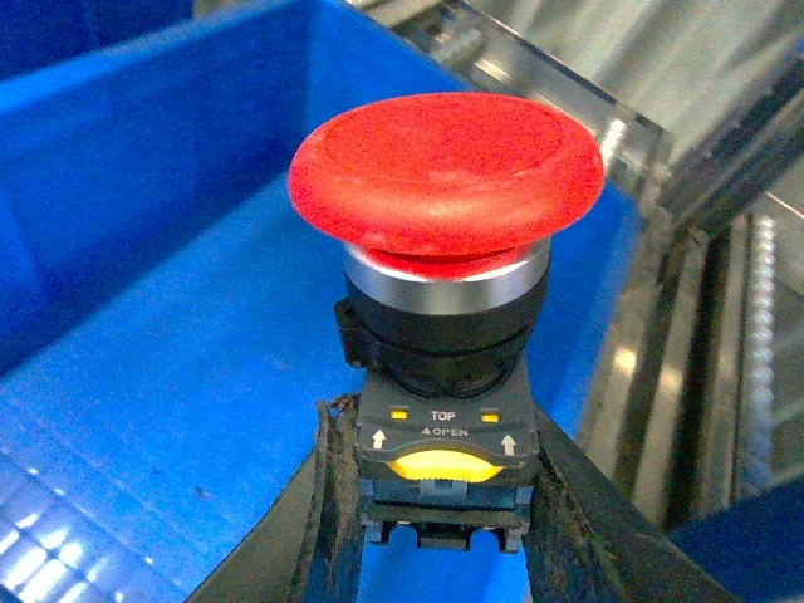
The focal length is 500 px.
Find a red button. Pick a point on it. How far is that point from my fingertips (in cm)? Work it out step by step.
Where the fingertips would meet: pixel (441, 420), depth: about 10.0 cm
Red button: pixel (446, 189), depth: about 6.2 cm
Ahead = object depth - fingertip depth = 6.2 - 10.0 = -3.8 cm
Right of the fingertips: about -0.2 cm
Down from the fingertips: about -3.7 cm
Straight-line distance = sqrt(ahead^2 + right^2 + down^2) = sqrt((-3.8)^2 + (-0.2)^2 + (-3.7)^2) = 5.3 cm
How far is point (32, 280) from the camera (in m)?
0.341
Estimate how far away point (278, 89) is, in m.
0.445
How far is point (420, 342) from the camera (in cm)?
7.6
